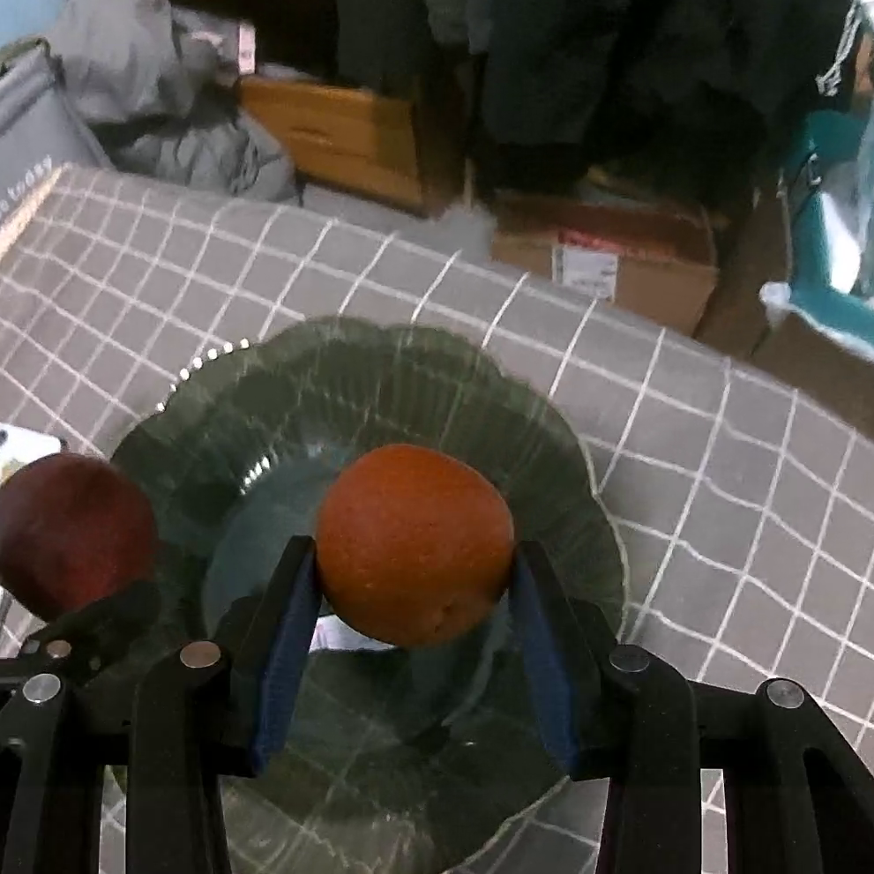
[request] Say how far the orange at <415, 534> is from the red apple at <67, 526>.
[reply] 11.7 centimeters
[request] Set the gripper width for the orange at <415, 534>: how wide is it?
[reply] 4.1 centimeters
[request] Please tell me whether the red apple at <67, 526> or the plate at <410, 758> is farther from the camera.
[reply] the plate
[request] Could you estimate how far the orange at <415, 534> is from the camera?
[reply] 10.3 centimeters
